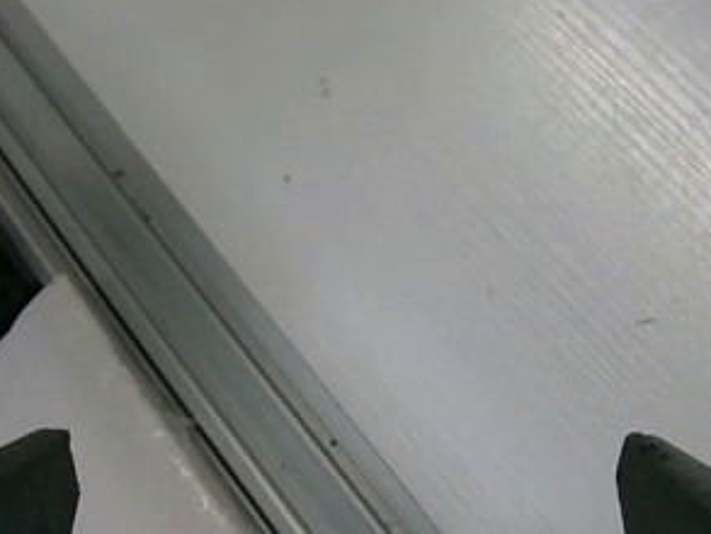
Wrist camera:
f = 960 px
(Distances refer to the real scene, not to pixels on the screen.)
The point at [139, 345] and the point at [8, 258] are 0.086 m apart.
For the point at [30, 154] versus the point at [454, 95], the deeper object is the point at [30, 154].
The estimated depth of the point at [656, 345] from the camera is 0.318 m.
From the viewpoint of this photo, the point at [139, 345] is 0.445 m away.
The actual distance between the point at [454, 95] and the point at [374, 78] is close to 0.037 m.
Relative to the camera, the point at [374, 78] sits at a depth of 0.387 m.
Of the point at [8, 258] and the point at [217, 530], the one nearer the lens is the point at [217, 530].
